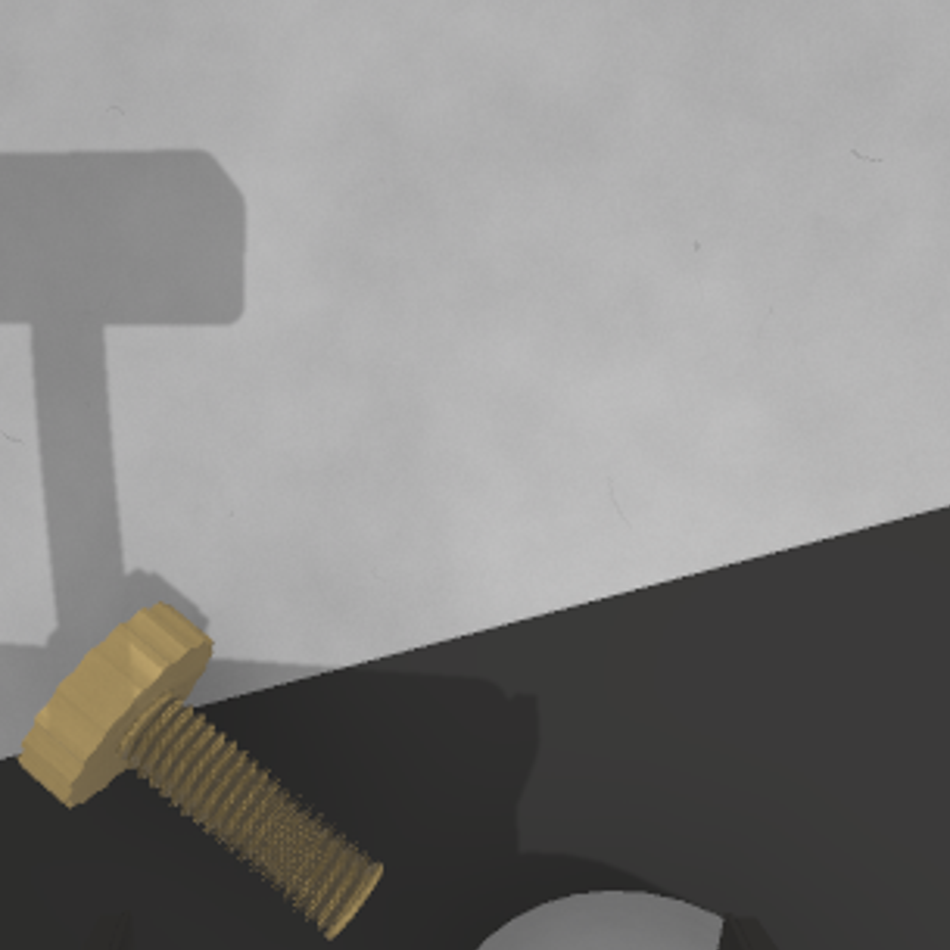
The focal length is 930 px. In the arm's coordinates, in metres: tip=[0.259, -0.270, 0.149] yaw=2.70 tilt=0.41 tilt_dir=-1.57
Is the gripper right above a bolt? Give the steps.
Bolt: at (185, 758)
Where the gripper would land: (469, 777)
Error right in the image ≈ -0.059 m
Error up in the image ≈ 0.010 m
Image right, in the arm's axes = (cos(yaw), sin(yaw)) = (cos(2.70), sin(2.70)) = (-0.904, 0.427)
Image up, in the arm's axes = (-sin(yaw), cos(yaw)) = (-0.427, -0.904)
Move = error right × image right + error up × image up = -0.059 × (-0.904, 0.427) + 0.010 × (-0.427, -0.904) = (0.049, -0.034) m
Goal = tip + move = (0.259, -0.270) + (0.049, -0.034) = (0.308, -0.304) m
Distance to move = √(0.049² + (-0.034)²) = 0.060 m
Lined up (within 0.02 m)? 0.060 ≥ 0.02, so no
